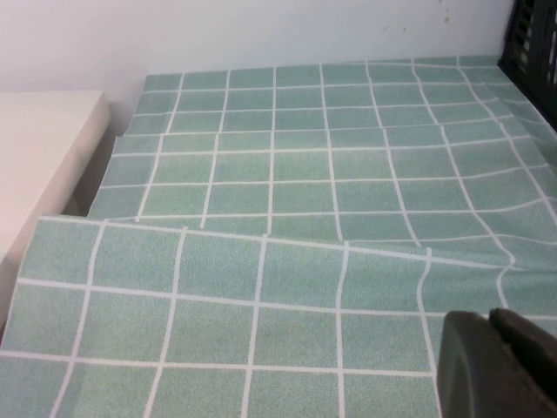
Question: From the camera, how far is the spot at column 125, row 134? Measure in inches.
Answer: 19.6

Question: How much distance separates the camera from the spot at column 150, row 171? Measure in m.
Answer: 0.448

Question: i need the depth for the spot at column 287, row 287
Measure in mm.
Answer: 318

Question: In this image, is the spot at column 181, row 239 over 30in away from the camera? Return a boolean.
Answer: False

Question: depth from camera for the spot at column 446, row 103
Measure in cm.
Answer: 50.9

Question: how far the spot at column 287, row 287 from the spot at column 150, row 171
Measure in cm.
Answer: 19.1

